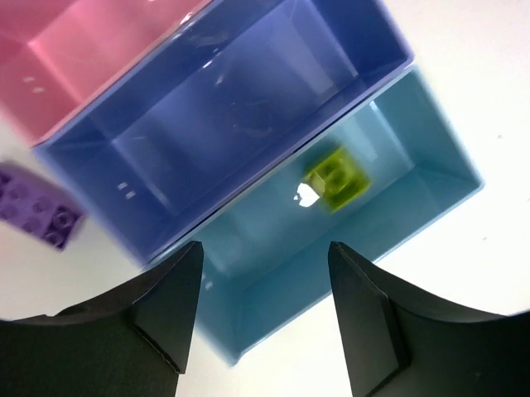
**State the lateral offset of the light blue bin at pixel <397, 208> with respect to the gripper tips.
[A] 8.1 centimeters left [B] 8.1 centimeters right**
[B]

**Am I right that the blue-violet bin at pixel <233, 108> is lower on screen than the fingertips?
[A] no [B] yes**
[A]

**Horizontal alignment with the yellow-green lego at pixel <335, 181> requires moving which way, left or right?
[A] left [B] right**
[B]

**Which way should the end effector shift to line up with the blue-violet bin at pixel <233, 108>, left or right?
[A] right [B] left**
[B]

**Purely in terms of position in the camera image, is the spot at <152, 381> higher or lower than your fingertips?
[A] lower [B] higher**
[A]

